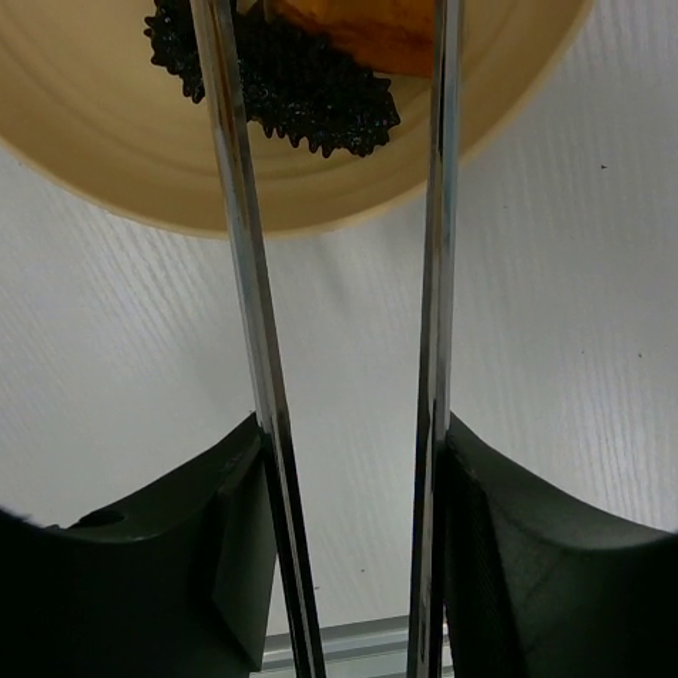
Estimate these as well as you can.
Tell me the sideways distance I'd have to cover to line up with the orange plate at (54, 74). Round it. left 9 centimeters
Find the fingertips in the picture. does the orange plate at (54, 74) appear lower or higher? higher
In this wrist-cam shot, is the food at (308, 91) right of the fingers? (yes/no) no
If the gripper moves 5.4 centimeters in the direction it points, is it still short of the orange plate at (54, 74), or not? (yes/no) yes
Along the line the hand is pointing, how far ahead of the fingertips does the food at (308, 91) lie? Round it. 7 centimeters
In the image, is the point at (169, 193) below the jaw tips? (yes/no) no
